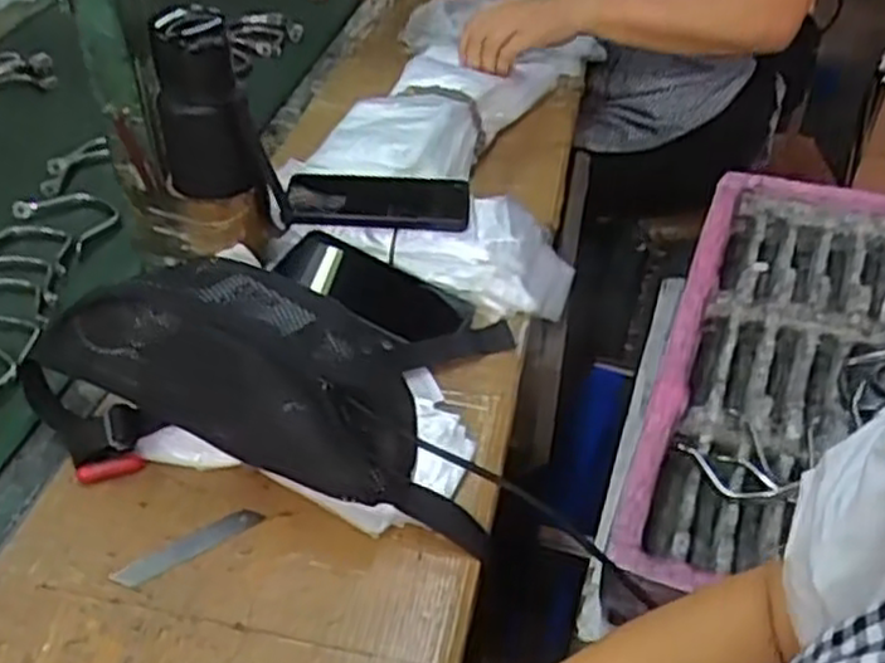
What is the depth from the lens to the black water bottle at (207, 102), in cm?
69.4
